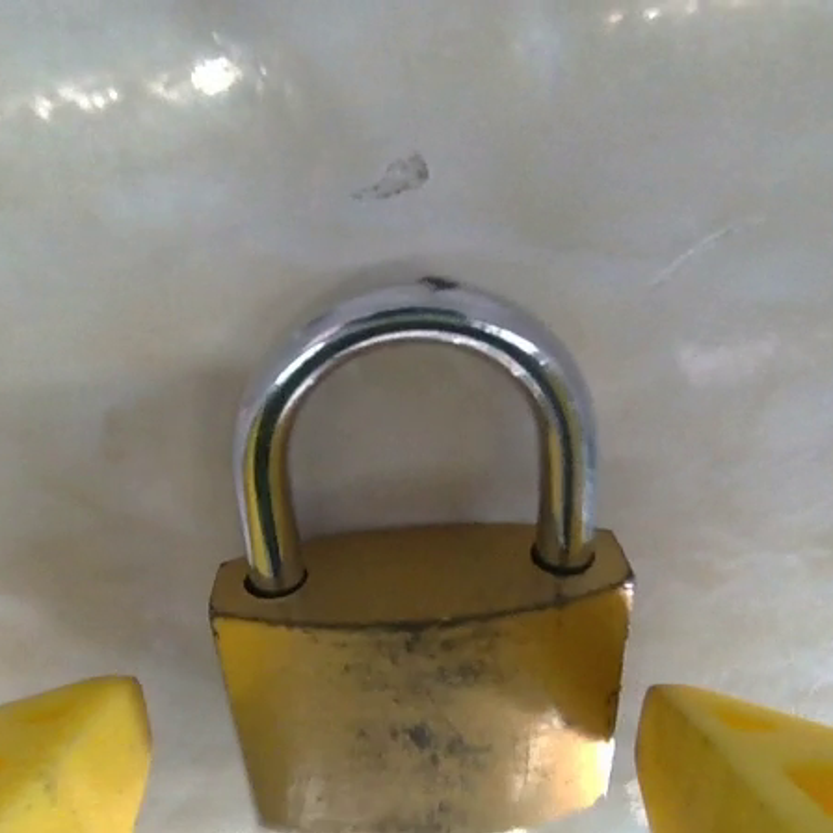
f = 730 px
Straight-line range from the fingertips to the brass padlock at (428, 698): 1.3 cm.
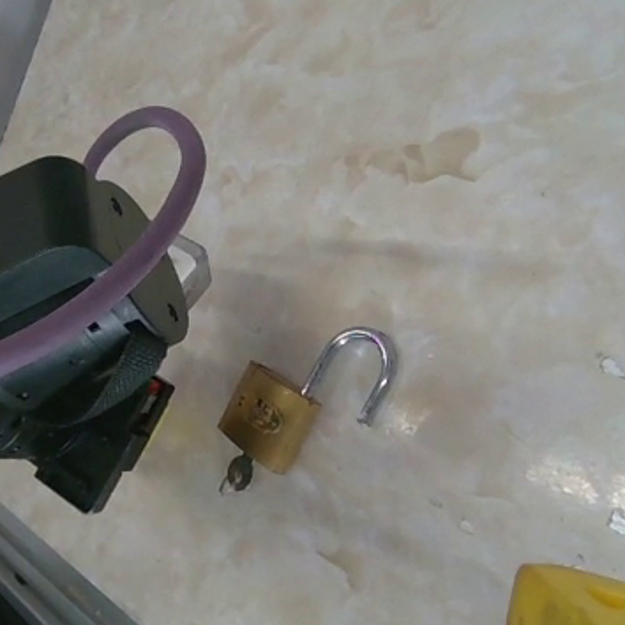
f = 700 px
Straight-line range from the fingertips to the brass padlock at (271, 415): 24.1 cm.
